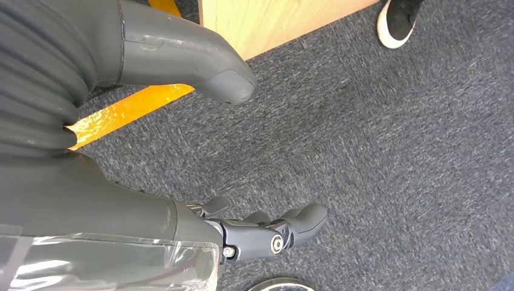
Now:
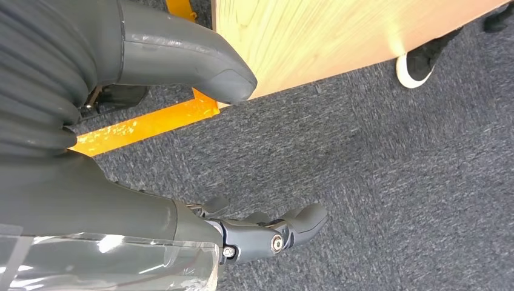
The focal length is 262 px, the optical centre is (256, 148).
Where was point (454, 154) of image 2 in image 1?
[443, 92]
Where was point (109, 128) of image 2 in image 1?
[100, 113]
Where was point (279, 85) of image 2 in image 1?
[265, 43]
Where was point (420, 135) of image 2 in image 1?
[409, 77]
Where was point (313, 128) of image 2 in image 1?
[304, 85]
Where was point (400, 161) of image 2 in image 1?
[392, 106]
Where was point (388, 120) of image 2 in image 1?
[377, 67]
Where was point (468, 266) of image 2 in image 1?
[466, 197]
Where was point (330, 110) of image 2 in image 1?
[318, 64]
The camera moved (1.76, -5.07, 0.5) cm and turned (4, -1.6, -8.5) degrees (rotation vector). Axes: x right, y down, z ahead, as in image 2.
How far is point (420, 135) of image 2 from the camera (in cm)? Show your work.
Same point in image 1: (409, 77)
Lens distortion: small
Corrected for the turn = (409, 77) rotated by (-4, 1.6, 8.5) degrees = (424, 119)
Parallax in y = 119 − 135 = -16 px
Pixels from centre = 119 − 148 = -29 px
Depth = (focal length × move down − pixels from centre × move ahead) ÷ parallax = (262 × (-5.07) − (-29) × 0.5) ÷ (-16) = (-1328.34 − (-14.5)) ÷ (-16) = -1313.84 ÷ (-16) = 82.1 cm
